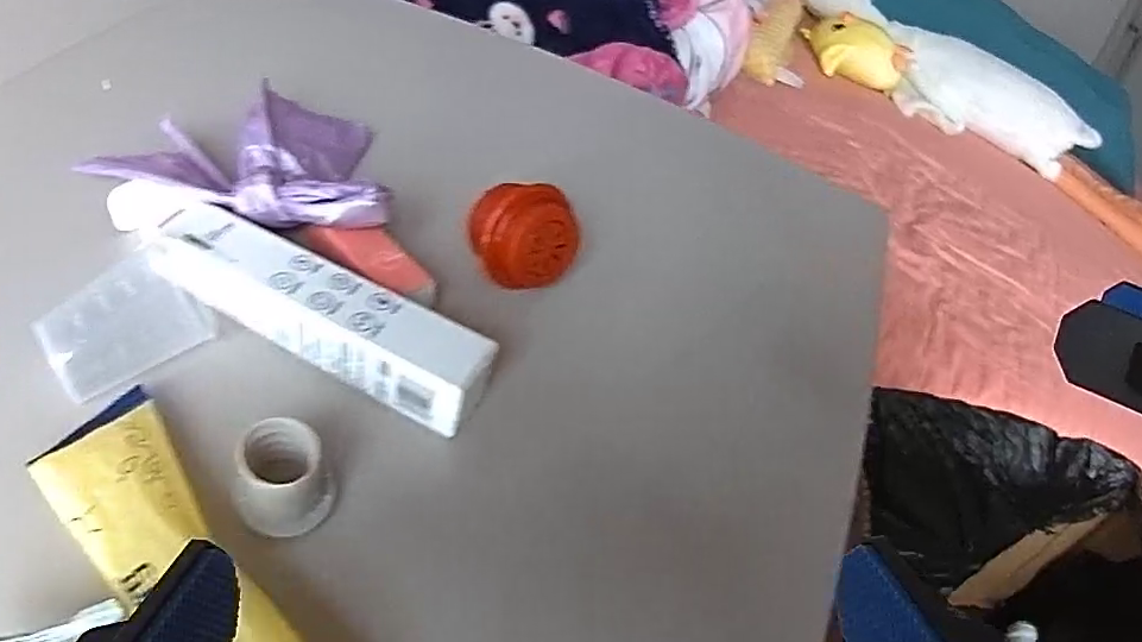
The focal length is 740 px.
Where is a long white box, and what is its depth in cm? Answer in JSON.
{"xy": [326, 318], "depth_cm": 23.6}
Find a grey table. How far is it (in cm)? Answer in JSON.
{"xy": [599, 341], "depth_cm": 29.4}
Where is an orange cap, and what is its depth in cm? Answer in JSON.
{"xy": [524, 234], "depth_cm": 27.5}
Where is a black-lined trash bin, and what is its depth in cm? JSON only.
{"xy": [1114, 634], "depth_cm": 44.1}
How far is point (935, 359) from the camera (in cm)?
81.9
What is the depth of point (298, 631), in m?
0.193
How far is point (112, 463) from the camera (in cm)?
18.9
